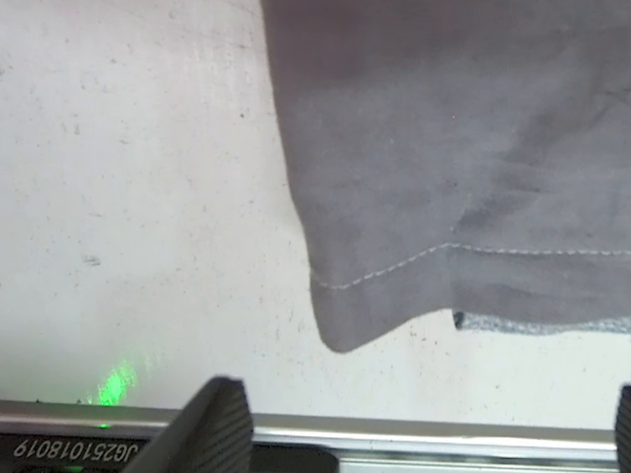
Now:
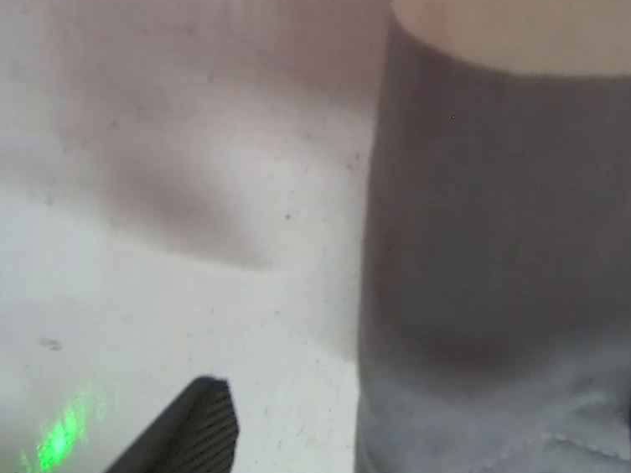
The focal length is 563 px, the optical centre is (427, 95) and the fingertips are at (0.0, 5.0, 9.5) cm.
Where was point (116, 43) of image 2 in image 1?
out of view
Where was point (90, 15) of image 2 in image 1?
out of view
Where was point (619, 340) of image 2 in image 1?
[466, 146]
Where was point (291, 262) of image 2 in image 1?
[252, 155]
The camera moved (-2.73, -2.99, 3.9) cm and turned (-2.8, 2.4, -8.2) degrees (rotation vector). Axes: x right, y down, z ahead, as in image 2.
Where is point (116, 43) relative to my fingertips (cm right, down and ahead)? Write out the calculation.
Match in image 1: out of view, so can't triangulate
Estimated depth ~ 8.3 cm
Right of the camera = (x - centre x) * depth / focal length = (116 - 427) * 8.3 / 563 = -4.6 cm
Down from the camera = (y - centre y) * depth / focal length = (43 - 95) * 8.3 / 563 = -0.8 cm
From the fingertips = (right, down, depth) - fingertips = (-4.6, -0.8, 8.3) - (0.0, 5.0, 9.5) = (-4.6, -5.8, -1.2) cm
If I closed now, would that point be between the fingertips? no
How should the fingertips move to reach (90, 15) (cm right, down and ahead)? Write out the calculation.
Match in image 1: out of view, so can't triangulate
Estimated depth ~ 8.1 cm
Right of the camera = (x - centre x) * depth / focal length = (90 - 427) * 8.1 / 563 = -4.8 cm
Down from the camera = (y - centre y) * depth / focal length = (15 - 95) * 8.1 / 563 = -1.2 cm
From the fingertips = (right, down, depth) - fingertips = (-4.8, -1.2, 8.1) - (0.0, 5.0, 9.5) = (-4.8, -6.2, -1.4) cm
If I closed now, would that point be between the fingertips? no
